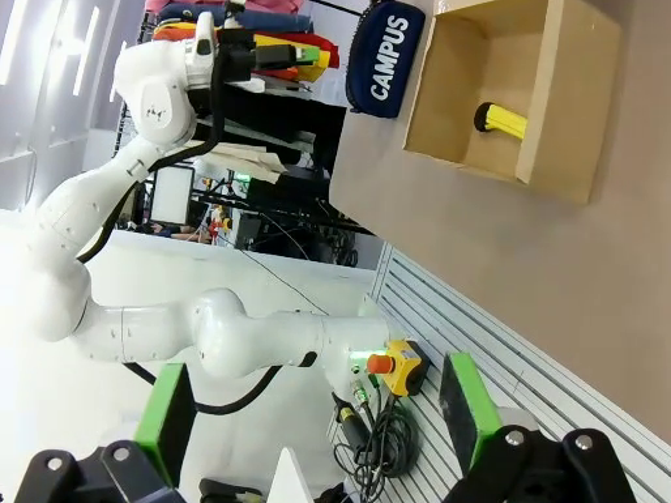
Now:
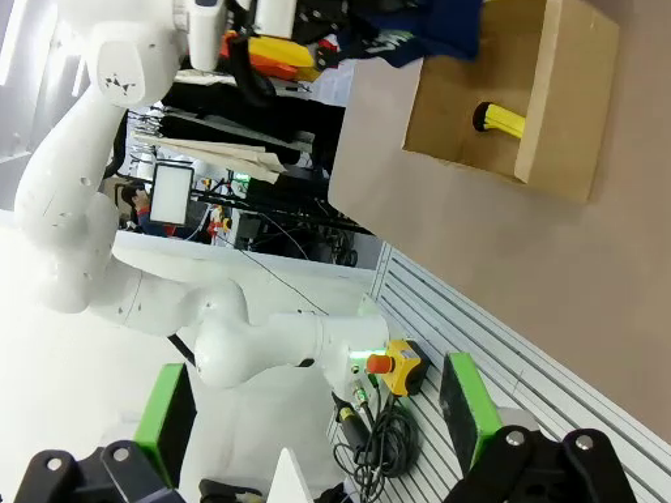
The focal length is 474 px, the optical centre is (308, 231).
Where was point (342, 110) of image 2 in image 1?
[343, 110]
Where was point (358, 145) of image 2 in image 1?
[359, 145]
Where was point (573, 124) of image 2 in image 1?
[574, 125]
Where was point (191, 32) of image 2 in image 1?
moved
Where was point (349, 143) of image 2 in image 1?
[350, 143]
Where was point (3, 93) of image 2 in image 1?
[3, 92]
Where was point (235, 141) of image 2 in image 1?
[236, 141]
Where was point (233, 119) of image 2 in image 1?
[233, 119]
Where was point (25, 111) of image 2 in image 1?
[26, 110]
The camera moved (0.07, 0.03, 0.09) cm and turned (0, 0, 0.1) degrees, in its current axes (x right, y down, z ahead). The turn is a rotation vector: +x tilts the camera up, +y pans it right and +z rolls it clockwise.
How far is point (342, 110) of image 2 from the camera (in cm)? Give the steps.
Same point in image 1: (343, 110)
Lens distortion: small
With the camera's turn undone = (343, 110) rotated by (0, 0, -0.1) degrees = (343, 110)
Disparity in x = 343 - 342 = 1 px, too small to triangulate
Estimated depth: about 210.7 cm
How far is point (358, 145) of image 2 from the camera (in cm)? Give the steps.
Same point in image 1: (359, 145)
Lens distortion: small
With the camera's turn undone = (359, 145) rotated by (0, 0, -0.1) degrees = (359, 145)
Disparity in x = 359 - 358 = 1 px, too small to triangulate
Estimated depth: about 94.6 cm
